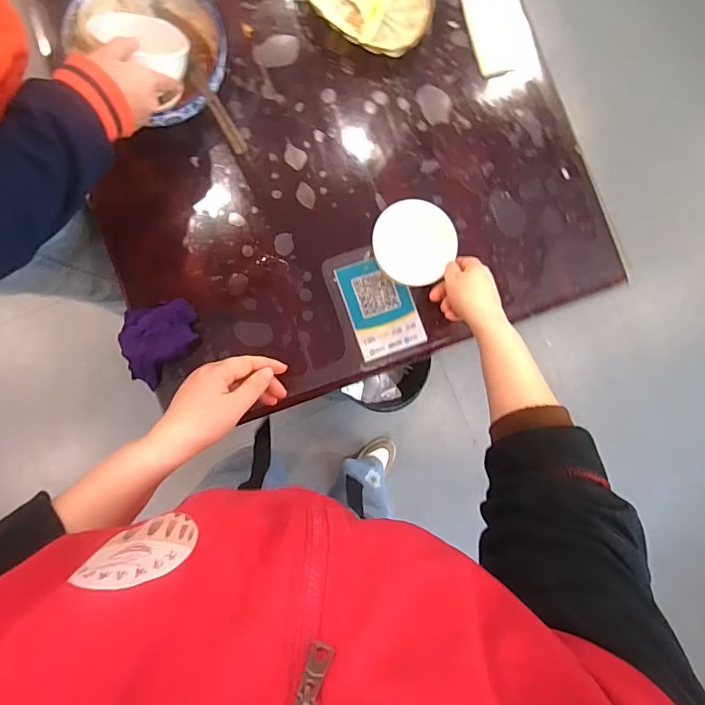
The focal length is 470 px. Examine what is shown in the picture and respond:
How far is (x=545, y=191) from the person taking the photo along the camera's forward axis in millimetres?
666

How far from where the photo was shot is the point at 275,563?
0.25 meters

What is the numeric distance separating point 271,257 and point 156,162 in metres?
0.23

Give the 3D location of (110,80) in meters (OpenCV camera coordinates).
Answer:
(-0.241, -0.270, 0.465)

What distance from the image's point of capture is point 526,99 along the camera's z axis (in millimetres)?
666

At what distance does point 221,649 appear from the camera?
0.672 feet

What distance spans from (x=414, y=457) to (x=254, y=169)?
3.204ft

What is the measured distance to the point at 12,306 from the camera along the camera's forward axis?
1.24 m

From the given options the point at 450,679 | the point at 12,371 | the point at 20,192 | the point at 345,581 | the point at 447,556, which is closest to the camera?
the point at 450,679

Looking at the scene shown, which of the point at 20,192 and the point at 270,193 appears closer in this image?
the point at 20,192

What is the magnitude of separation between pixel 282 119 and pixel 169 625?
0.62 m

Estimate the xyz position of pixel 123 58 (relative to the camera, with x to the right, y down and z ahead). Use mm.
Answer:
(-244, -312, 498)

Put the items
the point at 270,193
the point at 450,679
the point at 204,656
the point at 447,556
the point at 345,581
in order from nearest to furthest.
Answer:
1. the point at 204,656
2. the point at 450,679
3. the point at 345,581
4. the point at 447,556
5. the point at 270,193

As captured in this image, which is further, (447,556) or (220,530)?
(447,556)

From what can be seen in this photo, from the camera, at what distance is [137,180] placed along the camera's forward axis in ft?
2.17

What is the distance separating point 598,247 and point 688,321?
118.2 centimetres

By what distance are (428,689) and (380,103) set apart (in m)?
0.67

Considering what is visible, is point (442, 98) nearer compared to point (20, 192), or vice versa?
point (20, 192)

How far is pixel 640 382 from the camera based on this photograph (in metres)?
1.71

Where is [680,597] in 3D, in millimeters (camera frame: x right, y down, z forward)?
(1137, 847, 1623)

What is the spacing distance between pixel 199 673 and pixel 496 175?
661mm

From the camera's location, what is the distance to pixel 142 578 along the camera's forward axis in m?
0.23

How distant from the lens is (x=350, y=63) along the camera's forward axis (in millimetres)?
656
